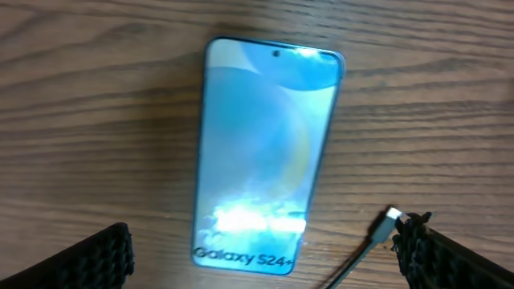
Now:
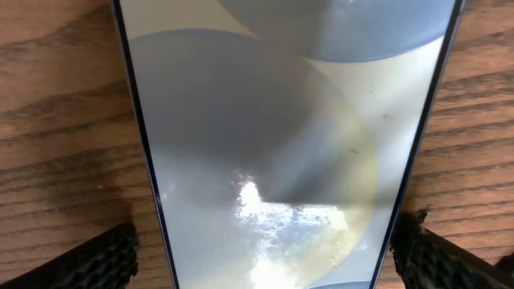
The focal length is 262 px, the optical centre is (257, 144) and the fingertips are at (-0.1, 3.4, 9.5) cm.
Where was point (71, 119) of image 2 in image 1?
[165, 99]
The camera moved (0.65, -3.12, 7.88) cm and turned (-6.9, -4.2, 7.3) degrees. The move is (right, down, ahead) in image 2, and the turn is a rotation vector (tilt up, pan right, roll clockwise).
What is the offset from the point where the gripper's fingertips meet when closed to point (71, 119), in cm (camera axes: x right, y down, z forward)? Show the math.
Match in image 1: (165, 99)
Lens distortion: small
Without the rotation = (165, 99) rotated by (6.9, 4.2, -7.3) degrees = (177, 78)
Parallax in x = 177 - 71 = 106 px
Pixels from centre = 177 - 257 = -80 px
Depth = (focal length * move right - pixels from centre * move ahead) / parallax = (262 * 0.65 - (-80) * 7.88) / 106 = (170.3 - (-630.4)) / 106 = 800.7 / 106 = 7.6 cm
Right of the camera = (x - centre x) * depth / focal length = (71 - 257) * 7.6 / 262 = -5.4 cm
Down from the camera = (y - centre y) * depth / focal length = (119 - 144) * 7.6 / 262 = -0.7 cm
Offset = (right, down, depth) - fingertips = (-5.4, -0.7, 7.6) - (-0.1, 3.4, 9.5) = (-5.3, -4.1, -1.9) cm
Between the fingers? no
